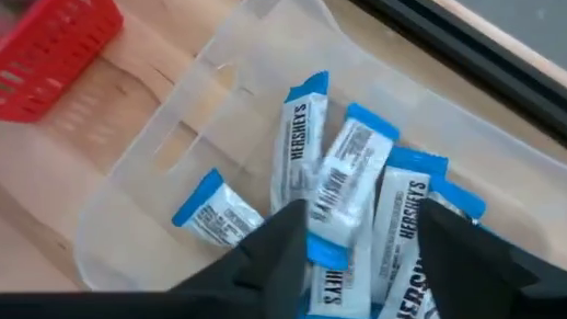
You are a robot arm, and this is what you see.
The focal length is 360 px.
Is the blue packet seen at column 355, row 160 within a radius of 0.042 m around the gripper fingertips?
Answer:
No.
